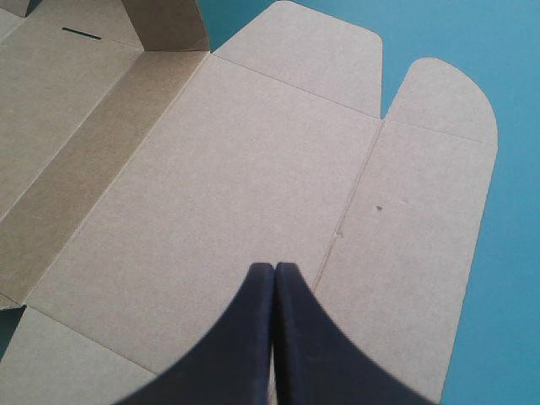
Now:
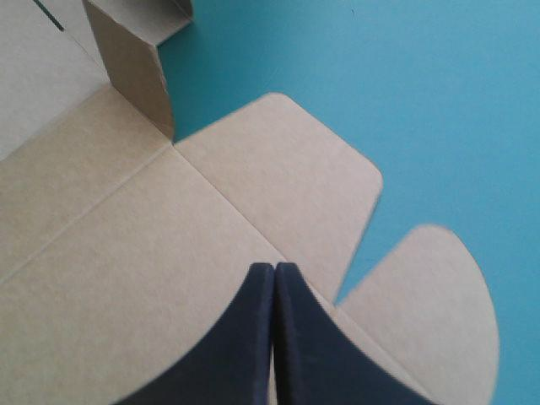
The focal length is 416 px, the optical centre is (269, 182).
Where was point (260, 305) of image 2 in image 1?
on the gripper
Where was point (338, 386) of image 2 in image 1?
on the gripper
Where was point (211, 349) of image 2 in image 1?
on the gripper
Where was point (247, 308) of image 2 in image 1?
on the gripper
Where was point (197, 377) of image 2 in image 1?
on the gripper
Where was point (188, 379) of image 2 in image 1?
on the gripper
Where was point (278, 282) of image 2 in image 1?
on the gripper
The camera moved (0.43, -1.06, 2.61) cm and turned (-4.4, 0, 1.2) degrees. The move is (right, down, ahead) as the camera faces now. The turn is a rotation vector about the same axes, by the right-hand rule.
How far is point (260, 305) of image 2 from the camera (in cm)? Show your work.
Same point in image 1: it moves with the camera, so can't triangulate
Depth by eye: about 9.3 cm
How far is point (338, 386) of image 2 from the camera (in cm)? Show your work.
Same point in image 1: it moves with the camera, so can't triangulate
Depth by eye: about 6.4 cm
